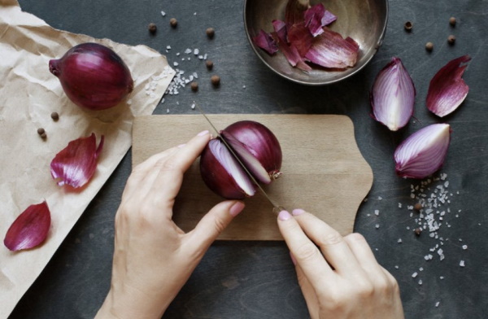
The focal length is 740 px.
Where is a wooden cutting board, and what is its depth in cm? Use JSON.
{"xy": [302, 169], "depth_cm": 74.2}
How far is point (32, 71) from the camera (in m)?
0.742
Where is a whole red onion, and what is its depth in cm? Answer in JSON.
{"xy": [93, 76], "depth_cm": 70.6}
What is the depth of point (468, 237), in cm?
75.1
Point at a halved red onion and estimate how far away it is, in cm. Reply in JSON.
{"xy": [247, 153], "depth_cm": 69.0}
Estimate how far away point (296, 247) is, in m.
0.663
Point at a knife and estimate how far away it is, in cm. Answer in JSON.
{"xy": [240, 162], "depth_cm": 69.4}
